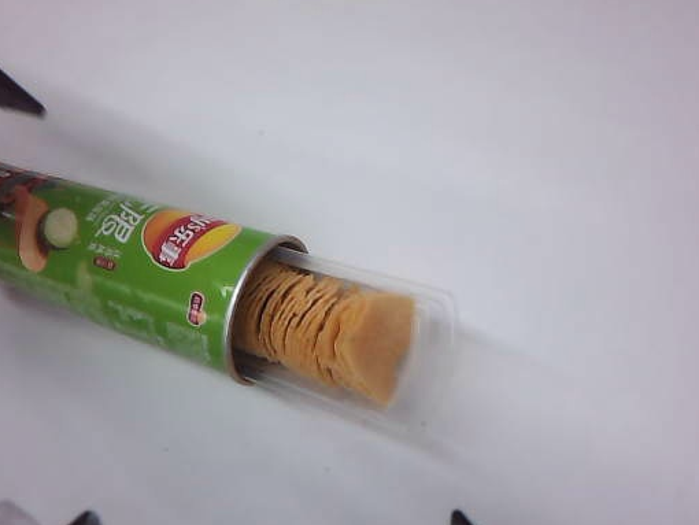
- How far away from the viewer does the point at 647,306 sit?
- Maybe 270 millimeters.
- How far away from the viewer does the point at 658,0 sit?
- Maybe 318 millimeters.
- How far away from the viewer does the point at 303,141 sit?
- Maybe 349 millimeters.
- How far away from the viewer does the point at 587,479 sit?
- Maybe 254 millimeters.
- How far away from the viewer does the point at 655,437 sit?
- Maybe 252 millimeters.
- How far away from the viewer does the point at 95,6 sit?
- Maybe 439 millimeters.
